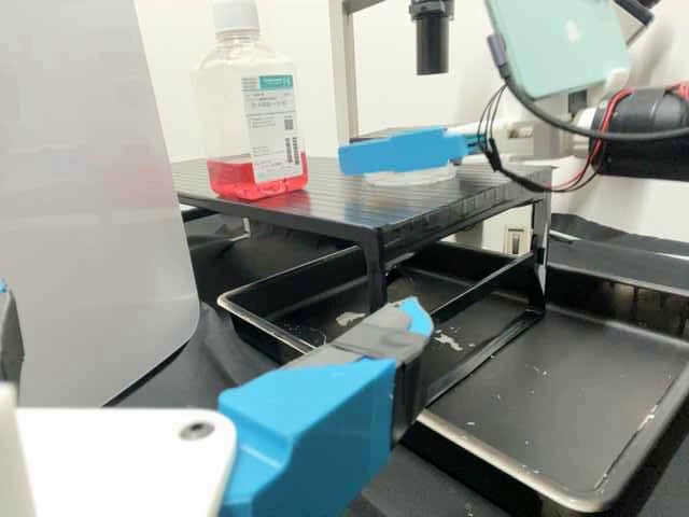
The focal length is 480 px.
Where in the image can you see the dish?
(415,175)

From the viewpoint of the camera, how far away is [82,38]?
35.1 centimetres

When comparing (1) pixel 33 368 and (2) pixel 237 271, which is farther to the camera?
(2) pixel 237 271

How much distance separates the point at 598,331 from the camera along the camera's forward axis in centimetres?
44.1

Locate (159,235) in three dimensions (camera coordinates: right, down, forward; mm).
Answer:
(-161, -22, 427)

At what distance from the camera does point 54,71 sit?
332 millimetres

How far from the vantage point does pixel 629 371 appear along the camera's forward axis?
383mm

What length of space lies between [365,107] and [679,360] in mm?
750

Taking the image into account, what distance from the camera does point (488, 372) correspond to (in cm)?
39.8

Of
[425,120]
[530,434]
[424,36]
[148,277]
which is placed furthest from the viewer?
[425,120]

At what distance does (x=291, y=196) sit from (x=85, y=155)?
0.156 metres

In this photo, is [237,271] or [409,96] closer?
[237,271]

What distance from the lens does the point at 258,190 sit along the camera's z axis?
1.354 feet

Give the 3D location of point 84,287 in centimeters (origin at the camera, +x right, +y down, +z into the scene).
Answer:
(-19.3, 2.0, 36.5)

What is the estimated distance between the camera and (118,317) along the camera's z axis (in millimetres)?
395

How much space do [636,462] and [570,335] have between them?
0.213 m

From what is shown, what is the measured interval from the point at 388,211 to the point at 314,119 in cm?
80.9

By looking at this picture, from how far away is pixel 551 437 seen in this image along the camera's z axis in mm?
323
